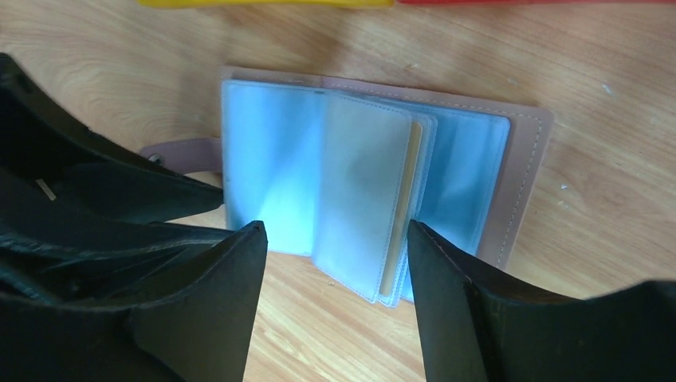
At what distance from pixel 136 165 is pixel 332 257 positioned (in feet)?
0.349

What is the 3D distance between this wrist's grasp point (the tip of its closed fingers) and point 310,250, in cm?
5.1

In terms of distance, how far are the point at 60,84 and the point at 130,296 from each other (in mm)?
247

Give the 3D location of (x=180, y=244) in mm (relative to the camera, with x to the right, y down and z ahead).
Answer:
(-72, 26, 159)

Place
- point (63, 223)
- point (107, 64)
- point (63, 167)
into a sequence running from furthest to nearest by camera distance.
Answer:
point (107, 64), point (63, 167), point (63, 223)

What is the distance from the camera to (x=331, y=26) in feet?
0.517

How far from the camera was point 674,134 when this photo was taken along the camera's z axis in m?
0.124

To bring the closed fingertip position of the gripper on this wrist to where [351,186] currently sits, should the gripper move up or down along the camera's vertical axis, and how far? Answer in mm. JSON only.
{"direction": "up", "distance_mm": 19}

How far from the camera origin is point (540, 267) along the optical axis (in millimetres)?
157

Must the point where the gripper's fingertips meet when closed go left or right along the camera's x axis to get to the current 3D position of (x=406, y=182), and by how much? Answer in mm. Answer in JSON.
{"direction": "right", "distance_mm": 37}

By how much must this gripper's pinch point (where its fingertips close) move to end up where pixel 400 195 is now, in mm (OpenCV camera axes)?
(35, -15, 0)

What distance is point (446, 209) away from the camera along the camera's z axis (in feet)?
0.523

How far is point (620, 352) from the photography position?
3.8 cm

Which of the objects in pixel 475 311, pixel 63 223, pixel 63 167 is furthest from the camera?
pixel 63 167

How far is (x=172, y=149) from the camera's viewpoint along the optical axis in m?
0.200

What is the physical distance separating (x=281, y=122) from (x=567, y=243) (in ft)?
0.472

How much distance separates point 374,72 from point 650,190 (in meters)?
0.121

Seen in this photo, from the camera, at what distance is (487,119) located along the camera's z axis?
0.467 ft

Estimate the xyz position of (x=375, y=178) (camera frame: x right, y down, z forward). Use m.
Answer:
(0.018, -0.005, 0.155)

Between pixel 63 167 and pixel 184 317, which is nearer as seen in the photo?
pixel 184 317

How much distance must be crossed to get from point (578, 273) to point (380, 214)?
3.63 inches

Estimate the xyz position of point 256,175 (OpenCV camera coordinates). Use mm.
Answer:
(-42, -7, 184)

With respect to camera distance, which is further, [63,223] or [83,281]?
[83,281]

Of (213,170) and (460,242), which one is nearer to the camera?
(460,242)

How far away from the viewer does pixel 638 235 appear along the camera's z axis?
0.139 m

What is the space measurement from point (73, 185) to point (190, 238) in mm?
55

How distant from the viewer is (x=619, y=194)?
13.6 centimetres
